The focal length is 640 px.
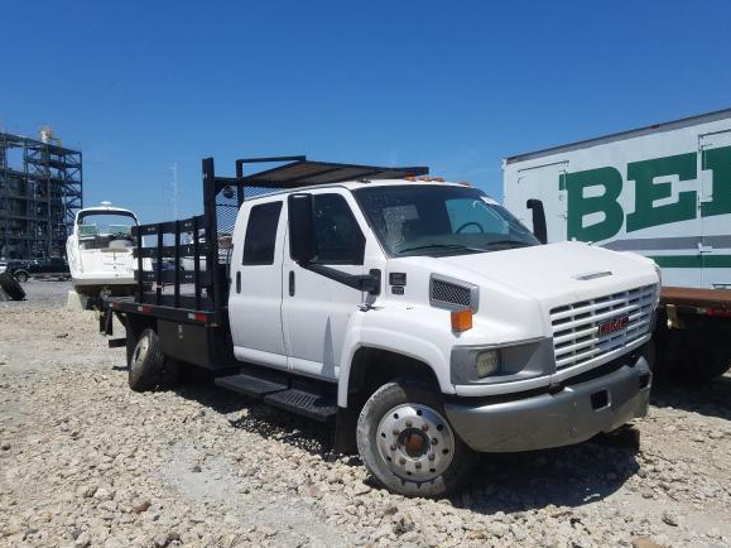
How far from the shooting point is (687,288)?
7480 millimetres

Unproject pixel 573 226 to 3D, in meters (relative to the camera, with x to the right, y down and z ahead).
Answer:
(2.95, -0.67, 9.09)

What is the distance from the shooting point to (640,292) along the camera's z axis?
4398 millimetres

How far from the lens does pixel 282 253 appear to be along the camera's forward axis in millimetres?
5355

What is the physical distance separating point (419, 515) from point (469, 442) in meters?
0.56

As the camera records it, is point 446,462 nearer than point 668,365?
Yes

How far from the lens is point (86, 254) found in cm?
1526

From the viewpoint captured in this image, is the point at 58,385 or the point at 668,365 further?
the point at 58,385

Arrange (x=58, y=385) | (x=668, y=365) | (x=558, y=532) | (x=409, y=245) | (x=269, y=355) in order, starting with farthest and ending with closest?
(x=58, y=385) > (x=668, y=365) > (x=269, y=355) > (x=409, y=245) > (x=558, y=532)

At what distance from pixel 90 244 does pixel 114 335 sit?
5.90 m

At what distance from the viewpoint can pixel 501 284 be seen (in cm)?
373

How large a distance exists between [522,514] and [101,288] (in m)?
13.7

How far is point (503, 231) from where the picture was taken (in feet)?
16.5

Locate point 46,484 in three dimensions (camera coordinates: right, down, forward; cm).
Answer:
(-234, 154, 474)

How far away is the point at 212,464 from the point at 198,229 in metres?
2.43

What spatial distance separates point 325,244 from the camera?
4860 millimetres

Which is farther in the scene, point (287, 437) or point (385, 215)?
point (287, 437)

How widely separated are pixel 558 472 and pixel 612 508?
0.58 meters

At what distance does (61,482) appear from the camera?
4715 mm

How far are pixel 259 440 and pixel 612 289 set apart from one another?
10.7ft

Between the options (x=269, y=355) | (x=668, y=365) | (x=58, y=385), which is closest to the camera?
(x=269, y=355)

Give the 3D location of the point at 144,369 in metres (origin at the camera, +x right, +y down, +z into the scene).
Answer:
(-2.61, 1.13, 7.65)

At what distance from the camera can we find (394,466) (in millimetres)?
4100
